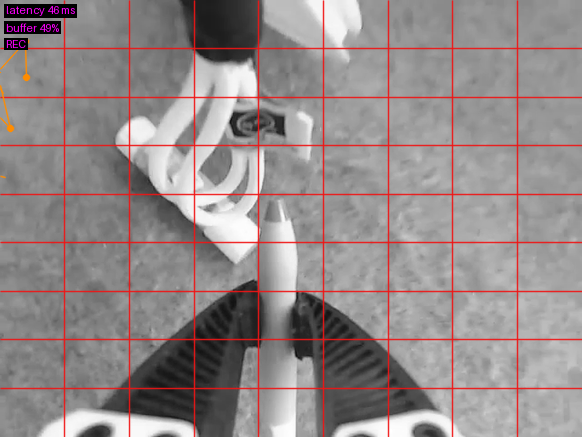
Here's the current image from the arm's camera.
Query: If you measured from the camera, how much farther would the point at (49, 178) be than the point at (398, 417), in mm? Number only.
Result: 120
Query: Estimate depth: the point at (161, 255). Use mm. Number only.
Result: 197
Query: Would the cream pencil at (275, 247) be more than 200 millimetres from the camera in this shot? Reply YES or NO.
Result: NO
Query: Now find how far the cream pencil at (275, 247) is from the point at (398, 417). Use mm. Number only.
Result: 54
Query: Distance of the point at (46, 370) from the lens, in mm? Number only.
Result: 179
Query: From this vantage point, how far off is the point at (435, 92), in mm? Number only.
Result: 239
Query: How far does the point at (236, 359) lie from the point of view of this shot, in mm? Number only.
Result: 105
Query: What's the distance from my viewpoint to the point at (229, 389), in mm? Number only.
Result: 95
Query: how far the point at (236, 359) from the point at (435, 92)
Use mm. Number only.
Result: 197
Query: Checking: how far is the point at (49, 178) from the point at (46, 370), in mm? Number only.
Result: 88
